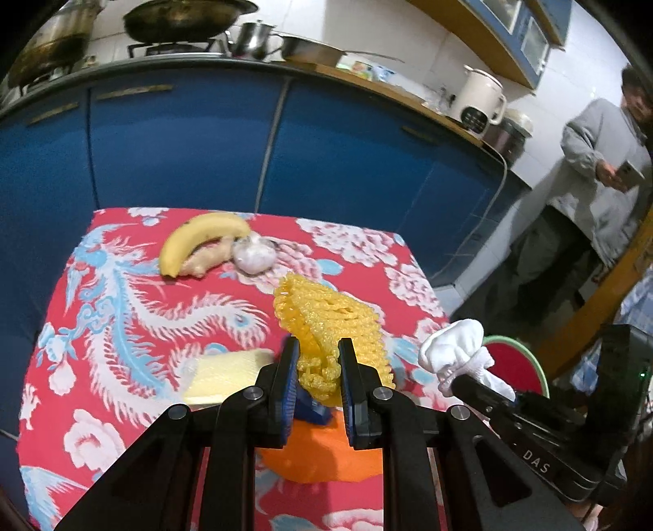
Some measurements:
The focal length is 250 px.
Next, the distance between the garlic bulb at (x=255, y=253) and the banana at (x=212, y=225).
7.9cm.

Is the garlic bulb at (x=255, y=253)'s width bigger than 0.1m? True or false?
False.

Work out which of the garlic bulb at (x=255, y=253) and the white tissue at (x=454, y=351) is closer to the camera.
The white tissue.

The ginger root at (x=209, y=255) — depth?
28.1cm.

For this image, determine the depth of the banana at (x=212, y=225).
30.6cm.

